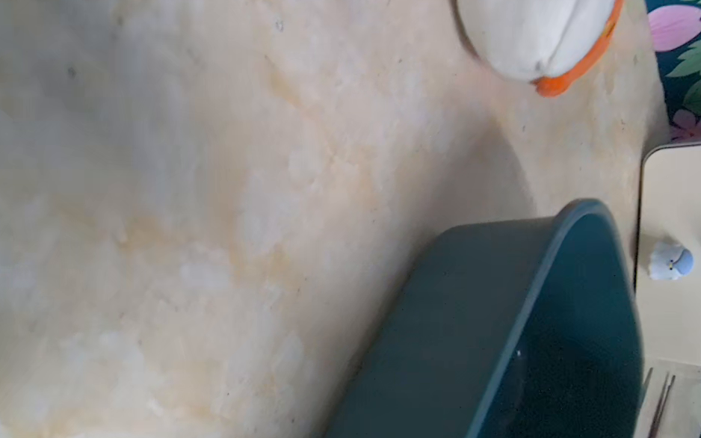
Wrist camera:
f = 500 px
Of point (254, 118) and point (150, 196), the one nearer the lens is point (150, 196).
Given point (158, 165) and point (513, 183), the farther one from the lens is point (513, 183).
Looking through the camera, point (164, 297) is about 6 in away.
